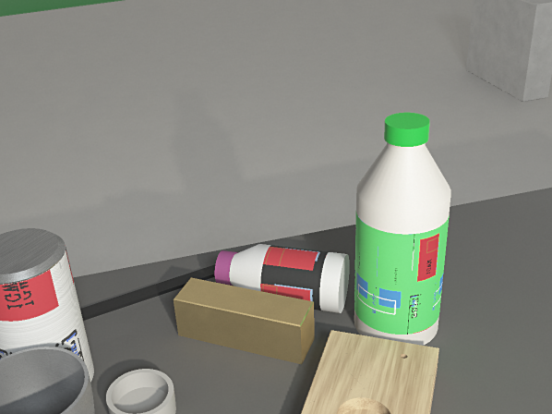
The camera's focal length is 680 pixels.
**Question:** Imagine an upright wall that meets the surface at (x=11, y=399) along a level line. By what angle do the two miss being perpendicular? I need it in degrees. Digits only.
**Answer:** 82

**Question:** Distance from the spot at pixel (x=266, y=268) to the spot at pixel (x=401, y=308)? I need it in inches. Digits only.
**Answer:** 4.5

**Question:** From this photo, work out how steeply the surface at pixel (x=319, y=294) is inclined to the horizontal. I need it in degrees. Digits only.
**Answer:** 81

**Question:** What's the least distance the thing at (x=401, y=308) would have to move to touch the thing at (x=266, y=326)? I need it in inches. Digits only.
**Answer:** 1.4

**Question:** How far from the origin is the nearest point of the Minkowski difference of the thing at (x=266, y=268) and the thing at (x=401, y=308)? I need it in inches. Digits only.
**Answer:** 0.4

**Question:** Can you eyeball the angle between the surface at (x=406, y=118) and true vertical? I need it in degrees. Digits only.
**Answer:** 90

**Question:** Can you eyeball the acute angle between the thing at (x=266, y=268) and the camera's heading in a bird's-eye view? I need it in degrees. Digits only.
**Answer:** 73

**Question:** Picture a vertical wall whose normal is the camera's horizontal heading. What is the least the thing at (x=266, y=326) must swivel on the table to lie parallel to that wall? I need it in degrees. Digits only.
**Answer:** 20

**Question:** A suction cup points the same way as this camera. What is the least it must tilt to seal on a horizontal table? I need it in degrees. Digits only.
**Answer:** 61

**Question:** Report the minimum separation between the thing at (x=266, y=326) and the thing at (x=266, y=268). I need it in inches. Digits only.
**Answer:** 0.7

